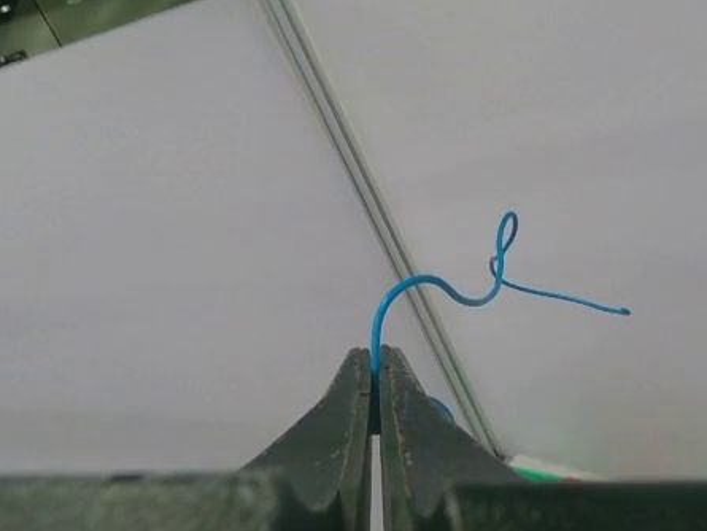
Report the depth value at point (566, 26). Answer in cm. About 65.5 centimetres from the camera.
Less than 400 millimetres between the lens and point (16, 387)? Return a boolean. False
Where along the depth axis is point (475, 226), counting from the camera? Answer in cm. About 91.0 centimetres from the camera.
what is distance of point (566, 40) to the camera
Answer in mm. Point (566, 40) sits about 663 millimetres away.
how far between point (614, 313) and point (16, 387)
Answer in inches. ~29.7 inches
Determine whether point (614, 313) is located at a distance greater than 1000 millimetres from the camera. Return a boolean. False
